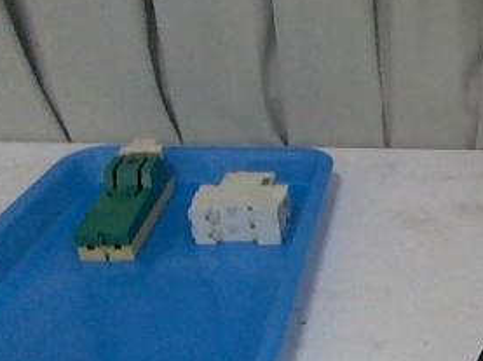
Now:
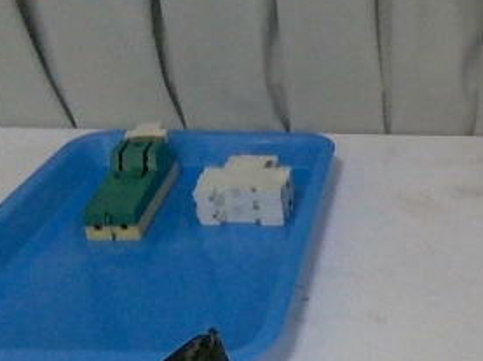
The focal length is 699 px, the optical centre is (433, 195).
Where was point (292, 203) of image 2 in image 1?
[289, 221]
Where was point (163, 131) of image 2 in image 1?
[158, 147]
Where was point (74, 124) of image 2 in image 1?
[68, 139]
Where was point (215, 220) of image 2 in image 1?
[210, 239]
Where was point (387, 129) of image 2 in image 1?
[387, 144]
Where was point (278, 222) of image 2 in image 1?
[275, 241]
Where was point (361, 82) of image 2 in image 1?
[360, 96]
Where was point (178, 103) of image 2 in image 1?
[174, 118]
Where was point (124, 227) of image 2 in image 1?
[117, 247]
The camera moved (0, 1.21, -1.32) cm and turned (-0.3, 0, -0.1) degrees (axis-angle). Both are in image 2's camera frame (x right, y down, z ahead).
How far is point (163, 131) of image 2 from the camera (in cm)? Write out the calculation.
Same point in image 1: (158, 147)
Lens distortion: small
Corrected for the turn = (158, 147) rotated by (0.3, 0, 0.1) degrees = (158, 143)
Shift in y = 143 - 131 = 12 px
Pixels from centre = 143 - 195 = -52 px
Depth = (focal length * move down - pixels from centre * move ahead) / shift = (699 * 1.21 - (-52) * (-1.32)) / 12 = (845.79 - 68.64) / 12 = 777.15 / 12 = 64.8 cm
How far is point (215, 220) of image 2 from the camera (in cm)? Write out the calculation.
Same point in image 1: (210, 239)
Lens distortion: small
Corrected for the turn = (210, 239) rotated by (0.3, 0, 0.1) degrees = (210, 235)
Shift in y = 235 - 220 = 15 px
Pixels from centre = 235 - 195 = 40 px
Depth = (focal length * move down - pixels from centre * move ahead) / shift = (699 * 1.21 - 40 * (-1.32)) / 15 = (845.79 - (-52.8)) / 15 = 898.59 / 15 = 59.9 cm
